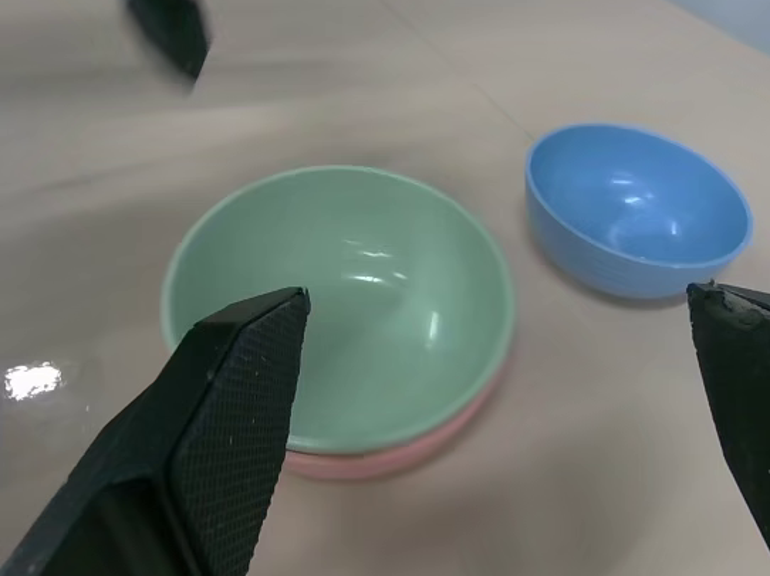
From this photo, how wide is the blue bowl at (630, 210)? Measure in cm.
Probably around 11.9 cm.
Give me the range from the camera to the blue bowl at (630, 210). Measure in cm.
Around 36.7 cm.
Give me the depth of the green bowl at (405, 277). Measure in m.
0.283 m, roughly.
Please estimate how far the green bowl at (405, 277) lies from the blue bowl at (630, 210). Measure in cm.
Around 16.9 cm, point to point.
